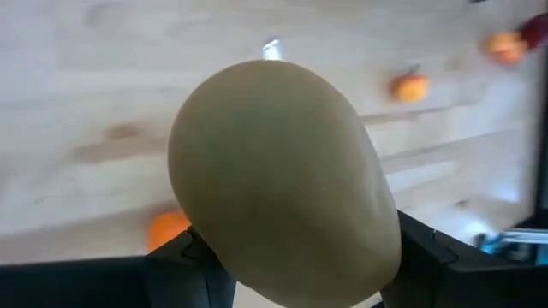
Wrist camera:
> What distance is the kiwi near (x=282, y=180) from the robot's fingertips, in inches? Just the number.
2.1
